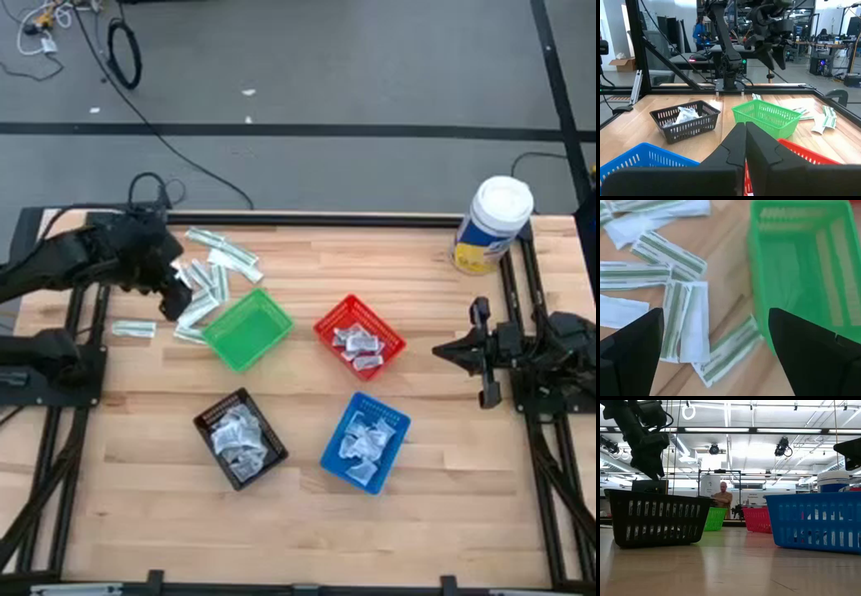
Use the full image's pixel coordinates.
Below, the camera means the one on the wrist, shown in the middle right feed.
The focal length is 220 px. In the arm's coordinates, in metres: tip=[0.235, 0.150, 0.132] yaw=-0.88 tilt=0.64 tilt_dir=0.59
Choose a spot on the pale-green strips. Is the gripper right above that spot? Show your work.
Pale-green strips: at (673, 255)
Where the gripper would land: (699, 333)
Gap right in the image ≈ -0.030 m
Gap up in the image ≈ 0.089 m
Image right, in the arm's axes = (cos(yaw), sin(yaw)) = (cos(-0.88), sin(-0.88)) = (0.637, -0.771)
Image up, in the arm's axes = (-sin(yaw), cos(yaw)) = (0.771, 0.637)
Move = gap right × image right + gap up × image up = -0.030 × (0.637, -0.771) + 0.089 × (0.771, 0.637) = (0.050, 0.080) m
New position = tip + move = (0.235, 0.150) + (0.050, 0.080) = (0.285, 0.230) m
Distance to move = √(0.050² + 0.080²) = 0.094 m
Lined up (within 0.02 m)? 0.094 ≥ 0.02, so no
